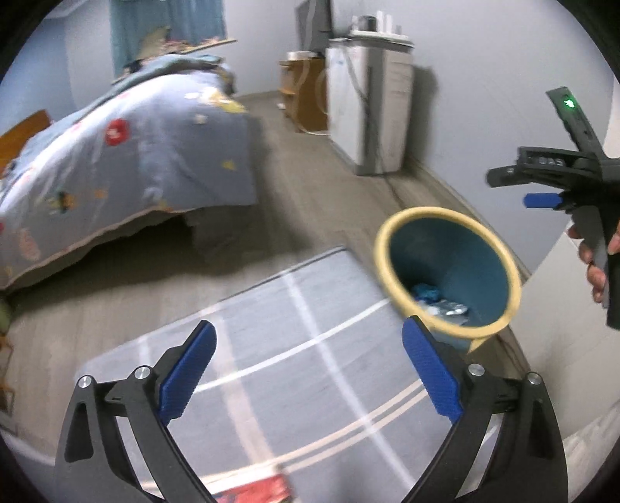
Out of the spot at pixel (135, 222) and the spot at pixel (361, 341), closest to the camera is the spot at pixel (361, 341).
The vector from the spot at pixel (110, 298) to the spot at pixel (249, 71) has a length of 288.1 cm.
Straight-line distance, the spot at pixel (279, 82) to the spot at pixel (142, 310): 294.9 cm.
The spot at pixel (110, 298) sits 59.0 cm from the camera.
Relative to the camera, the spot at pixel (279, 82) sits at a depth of 238.7 cm.
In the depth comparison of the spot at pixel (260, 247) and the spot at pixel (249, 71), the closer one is the spot at pixel (260, 247).
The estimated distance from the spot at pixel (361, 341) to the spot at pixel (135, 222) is 68.5 cm.
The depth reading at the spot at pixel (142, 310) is 56.8 cm.
